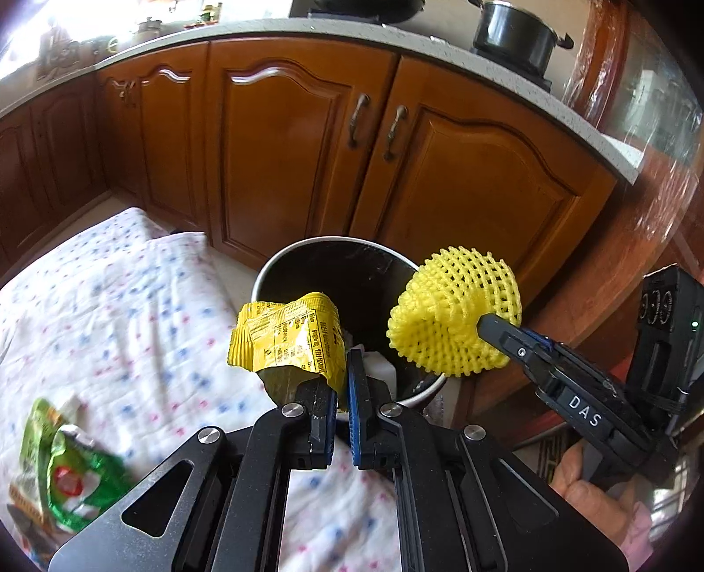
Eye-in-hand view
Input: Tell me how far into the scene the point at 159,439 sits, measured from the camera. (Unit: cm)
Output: Approx. 14.7 centimeters.
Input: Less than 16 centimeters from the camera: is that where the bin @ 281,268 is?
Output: Nope.
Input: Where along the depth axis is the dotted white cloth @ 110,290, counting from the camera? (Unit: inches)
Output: Approx. 8.5 inches.
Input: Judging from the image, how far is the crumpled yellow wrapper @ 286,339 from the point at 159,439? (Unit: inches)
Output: Approx. 5.8 inches.
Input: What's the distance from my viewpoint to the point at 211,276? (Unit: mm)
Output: Approx. 280 millimeters.
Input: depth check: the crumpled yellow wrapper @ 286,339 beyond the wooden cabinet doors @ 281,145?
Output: Nope.
